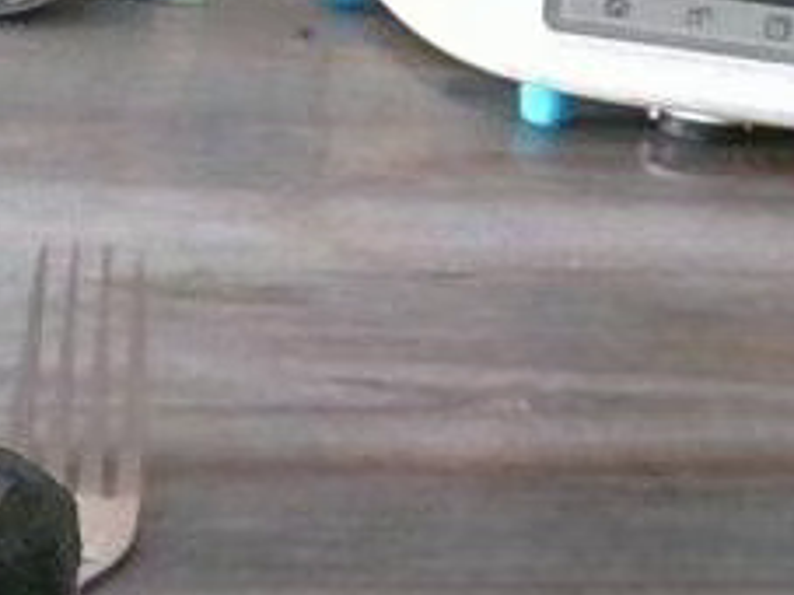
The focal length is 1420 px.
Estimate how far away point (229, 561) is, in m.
0.233
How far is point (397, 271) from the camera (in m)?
0.342
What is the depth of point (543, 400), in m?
0.297
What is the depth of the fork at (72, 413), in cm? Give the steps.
Real size ≈ 2.3 cm
Opposite edges: (20, 410), (146, 418)
Size in pixels = √((146 − 20)² + (418 − 410)²) = 126 px
Depth = focal length × real size ÷ size in pixels = 1420 × 2.3 ÷ 126 = 25.9 cm
